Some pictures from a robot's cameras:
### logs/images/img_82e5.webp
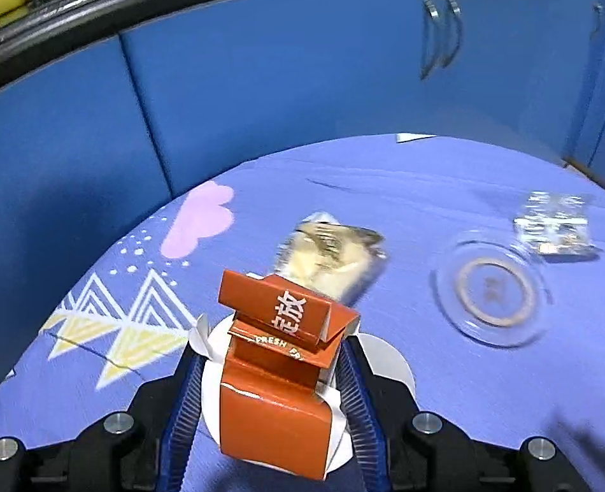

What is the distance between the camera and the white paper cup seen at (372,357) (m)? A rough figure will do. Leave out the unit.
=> 0.11
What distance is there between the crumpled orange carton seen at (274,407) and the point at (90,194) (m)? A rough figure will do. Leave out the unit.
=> 0.29
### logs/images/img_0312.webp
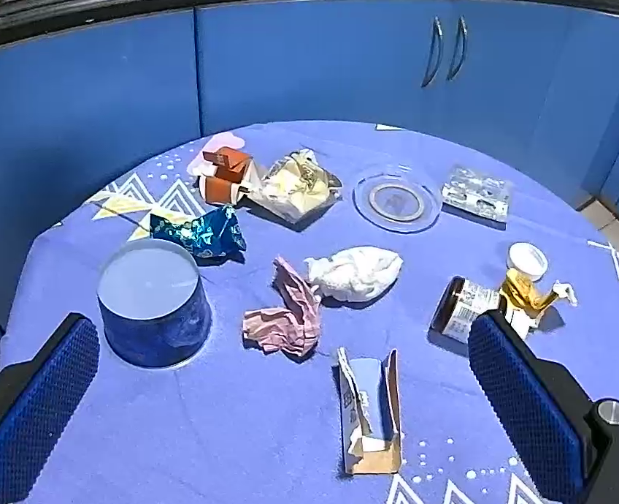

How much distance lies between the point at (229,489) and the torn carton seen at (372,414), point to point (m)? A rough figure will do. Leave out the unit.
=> 0.10
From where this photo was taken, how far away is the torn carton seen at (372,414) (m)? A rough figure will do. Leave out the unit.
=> 0.28
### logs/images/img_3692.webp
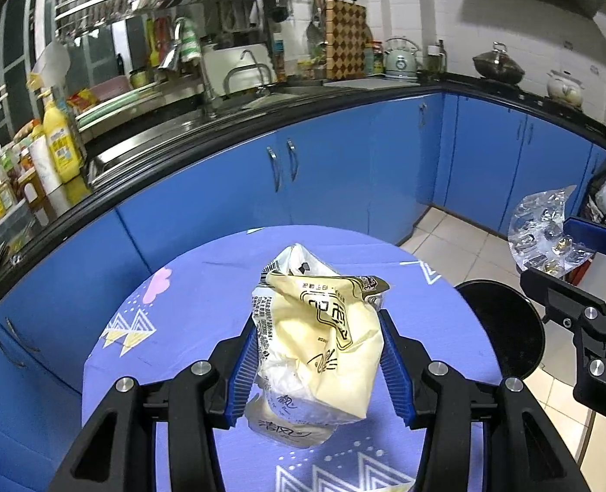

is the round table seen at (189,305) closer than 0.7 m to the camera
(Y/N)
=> Y
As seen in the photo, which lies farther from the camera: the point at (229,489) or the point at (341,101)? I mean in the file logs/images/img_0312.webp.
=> point at (341,101)
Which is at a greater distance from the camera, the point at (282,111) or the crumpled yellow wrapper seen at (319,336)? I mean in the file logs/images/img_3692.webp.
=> point at (282,111)
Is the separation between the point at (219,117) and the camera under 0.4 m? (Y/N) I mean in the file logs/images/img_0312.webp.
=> N
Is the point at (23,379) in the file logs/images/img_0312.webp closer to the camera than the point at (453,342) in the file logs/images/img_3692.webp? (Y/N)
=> Y
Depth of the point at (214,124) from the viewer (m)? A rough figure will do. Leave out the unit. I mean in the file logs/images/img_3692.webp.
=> 0.51
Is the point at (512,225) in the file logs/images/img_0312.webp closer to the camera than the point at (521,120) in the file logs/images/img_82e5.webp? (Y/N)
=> Y
